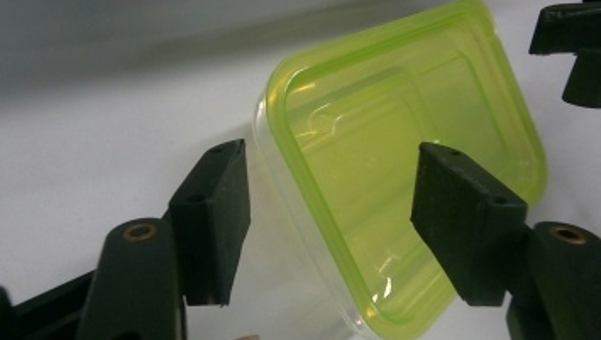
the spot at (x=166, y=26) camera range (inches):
6.1
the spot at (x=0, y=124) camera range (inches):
4.8
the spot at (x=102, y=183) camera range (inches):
5.2
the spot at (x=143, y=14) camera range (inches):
5.9
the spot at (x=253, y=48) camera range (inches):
6.9
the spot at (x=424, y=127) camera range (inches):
8.9
